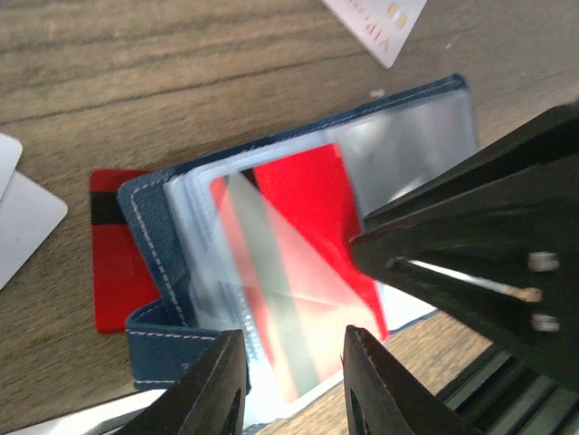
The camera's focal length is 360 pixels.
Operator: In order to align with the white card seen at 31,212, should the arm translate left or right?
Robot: left
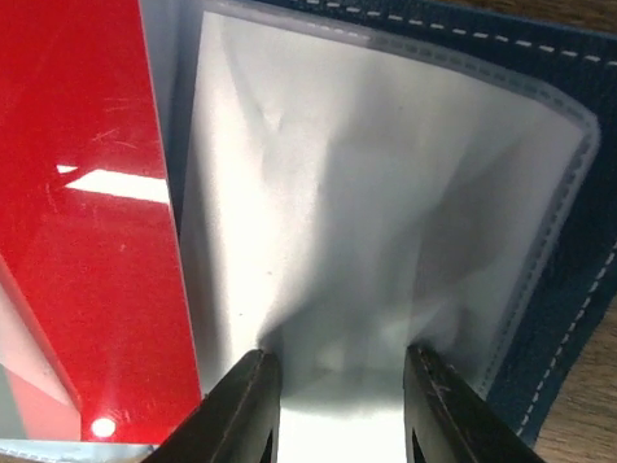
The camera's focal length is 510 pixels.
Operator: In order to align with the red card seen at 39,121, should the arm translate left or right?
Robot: left
